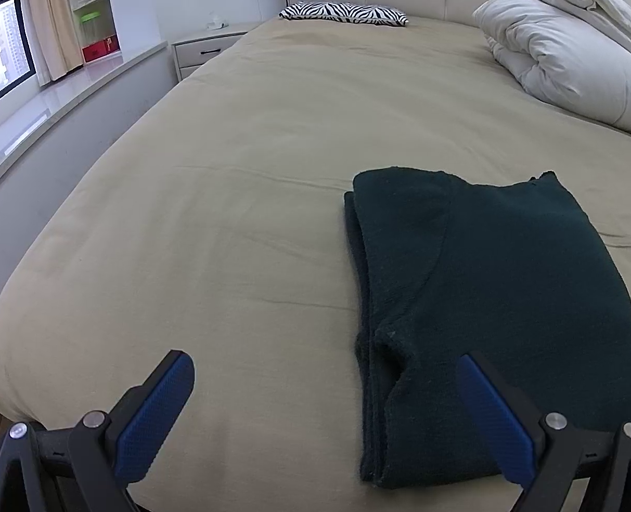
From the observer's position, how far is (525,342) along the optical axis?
158 mm

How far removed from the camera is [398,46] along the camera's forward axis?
72.7 centimetres

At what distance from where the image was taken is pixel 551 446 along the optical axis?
5.1 cm

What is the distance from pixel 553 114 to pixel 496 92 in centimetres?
13.1

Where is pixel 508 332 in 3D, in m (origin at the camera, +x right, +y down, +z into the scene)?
(0.116, 0.046, 0.163)

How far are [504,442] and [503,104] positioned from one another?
0.589 meters

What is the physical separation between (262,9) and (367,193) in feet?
6.219

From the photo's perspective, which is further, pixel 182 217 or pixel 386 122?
pixel 386 122

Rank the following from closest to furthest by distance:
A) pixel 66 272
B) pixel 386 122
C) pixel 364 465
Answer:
1. pixel 364 465
2. pixel 66 272
3. pixel 386 122

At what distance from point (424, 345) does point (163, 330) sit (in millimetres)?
166

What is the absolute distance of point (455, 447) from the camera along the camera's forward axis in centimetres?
12.3

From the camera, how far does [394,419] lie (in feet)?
0.441

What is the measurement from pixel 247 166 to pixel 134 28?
1813 millimetres

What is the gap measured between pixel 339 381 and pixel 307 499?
72 millimetres

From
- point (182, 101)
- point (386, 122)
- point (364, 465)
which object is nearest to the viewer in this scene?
point (364, 465)

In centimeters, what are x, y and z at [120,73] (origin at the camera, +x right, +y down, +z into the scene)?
(-88.3, -82.1, 106.1)

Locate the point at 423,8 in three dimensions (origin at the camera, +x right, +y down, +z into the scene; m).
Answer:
(0.555, -1.294, 1.221)

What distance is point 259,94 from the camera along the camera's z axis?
0.449 meters

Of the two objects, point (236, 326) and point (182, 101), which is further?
point (182, 101)

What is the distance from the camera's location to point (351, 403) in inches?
6.53

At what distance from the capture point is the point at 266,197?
281 millimetres

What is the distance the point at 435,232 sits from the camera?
217mm

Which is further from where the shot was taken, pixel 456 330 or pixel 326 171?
pixel 326 171
